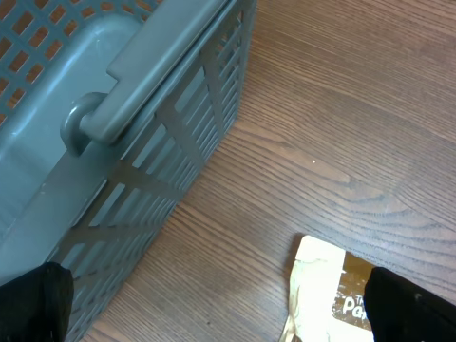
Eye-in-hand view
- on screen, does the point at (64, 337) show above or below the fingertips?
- below
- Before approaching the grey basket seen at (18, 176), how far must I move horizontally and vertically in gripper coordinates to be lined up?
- left: 241 mm, then down: 99 mm
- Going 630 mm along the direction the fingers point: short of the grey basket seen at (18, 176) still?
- no
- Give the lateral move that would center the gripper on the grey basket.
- left: 241 mm
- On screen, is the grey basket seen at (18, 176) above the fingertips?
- yes
